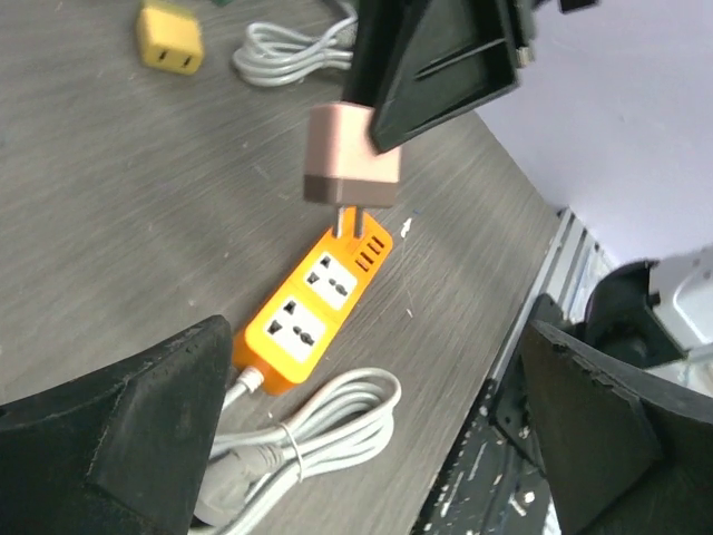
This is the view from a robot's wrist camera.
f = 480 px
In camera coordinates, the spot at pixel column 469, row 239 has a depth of 51.8 centimetres.
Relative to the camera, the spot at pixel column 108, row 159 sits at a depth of 31.8 centimetres.
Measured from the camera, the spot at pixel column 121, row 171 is 32.0 centimetres away.
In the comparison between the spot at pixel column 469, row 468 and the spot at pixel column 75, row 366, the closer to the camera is the spot at pixel column 75, row 366.
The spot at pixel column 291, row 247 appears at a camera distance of 37.4 centimetres.
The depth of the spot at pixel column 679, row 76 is 54.5 centimetres.
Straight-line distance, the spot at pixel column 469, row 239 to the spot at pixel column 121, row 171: 34.0 centimetres.
